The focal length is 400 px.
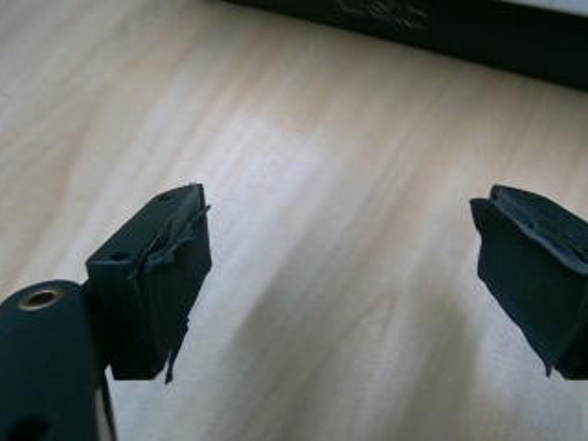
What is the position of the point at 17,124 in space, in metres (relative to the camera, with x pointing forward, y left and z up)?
(0.162, 0.109, 0.038)

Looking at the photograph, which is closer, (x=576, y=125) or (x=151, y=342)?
(x=151, y=342)

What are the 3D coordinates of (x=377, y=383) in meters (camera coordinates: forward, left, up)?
(0.105, -0.022, -0.043)

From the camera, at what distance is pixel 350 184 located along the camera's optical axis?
5.21 inches

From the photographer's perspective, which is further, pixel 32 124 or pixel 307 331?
pixel 32 124

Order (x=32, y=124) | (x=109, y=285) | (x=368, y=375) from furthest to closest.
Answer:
1. (x=32, y=124)
2. (x=368, y=375)
3. (x=109, y=285)

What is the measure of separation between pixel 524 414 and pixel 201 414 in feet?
0.275

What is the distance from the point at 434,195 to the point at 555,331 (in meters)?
0.064

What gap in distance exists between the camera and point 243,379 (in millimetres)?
110

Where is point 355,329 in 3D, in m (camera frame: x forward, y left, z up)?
(0.112, -0.018, -0.031)

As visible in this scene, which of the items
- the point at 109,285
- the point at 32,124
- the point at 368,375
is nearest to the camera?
the point at 109,285

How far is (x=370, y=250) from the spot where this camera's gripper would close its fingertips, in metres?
0.012

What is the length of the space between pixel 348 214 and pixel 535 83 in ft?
0.289

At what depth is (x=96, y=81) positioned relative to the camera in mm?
168

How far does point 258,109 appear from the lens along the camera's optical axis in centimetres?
15.1

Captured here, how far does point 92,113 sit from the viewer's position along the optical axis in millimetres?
160

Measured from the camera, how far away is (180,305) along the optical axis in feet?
0.270

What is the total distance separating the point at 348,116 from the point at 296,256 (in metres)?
0.057

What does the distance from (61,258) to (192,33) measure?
10.7 centimetres

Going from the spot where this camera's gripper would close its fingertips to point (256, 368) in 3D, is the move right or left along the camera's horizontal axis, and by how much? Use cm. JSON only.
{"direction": "left", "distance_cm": 2.7}

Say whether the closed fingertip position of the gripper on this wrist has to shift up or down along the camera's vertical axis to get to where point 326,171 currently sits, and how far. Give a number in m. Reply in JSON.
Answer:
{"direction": "up", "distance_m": 0.023}

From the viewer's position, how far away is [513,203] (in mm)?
84

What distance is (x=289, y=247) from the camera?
12.5 centimetres

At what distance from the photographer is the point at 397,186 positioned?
13.0cm

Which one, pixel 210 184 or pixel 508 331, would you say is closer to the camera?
pixel 508 331

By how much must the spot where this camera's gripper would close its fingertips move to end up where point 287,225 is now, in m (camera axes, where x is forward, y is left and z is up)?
(0.017, 0.019, 0.005)

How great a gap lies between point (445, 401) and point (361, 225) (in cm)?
5.5
